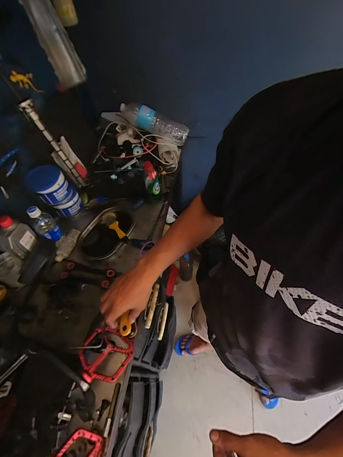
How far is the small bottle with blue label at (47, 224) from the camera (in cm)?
63.4
